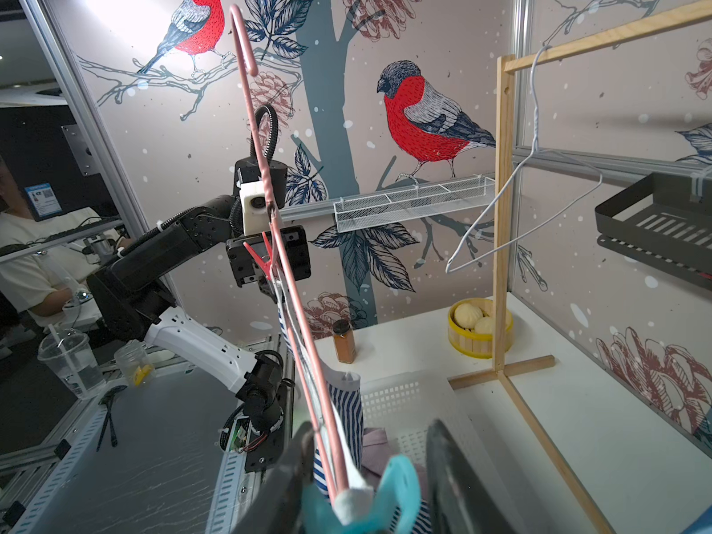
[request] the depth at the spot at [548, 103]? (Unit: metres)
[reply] Measured from the camera, the spot at [548, 103] is 0.713 metres away.
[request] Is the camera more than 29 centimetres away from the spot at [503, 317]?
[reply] yes
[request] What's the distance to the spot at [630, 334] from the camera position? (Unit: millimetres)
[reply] The camera is separated from the spot at [630, 334] by 632 millimetres.
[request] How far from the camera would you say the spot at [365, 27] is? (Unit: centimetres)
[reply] Along the camera's viewing axis, the spot at [365, 27] is 70.3 centimetres out.
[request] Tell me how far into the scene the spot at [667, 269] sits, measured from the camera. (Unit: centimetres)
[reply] The z-distance from the camera to the spot at [667, 269] is 39.2 centimetres.
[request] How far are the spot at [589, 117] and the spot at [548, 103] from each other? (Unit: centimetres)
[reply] As the crow flies, the spot at [589, 117] to the spot at [548, 103] is 11.9 centimetres.
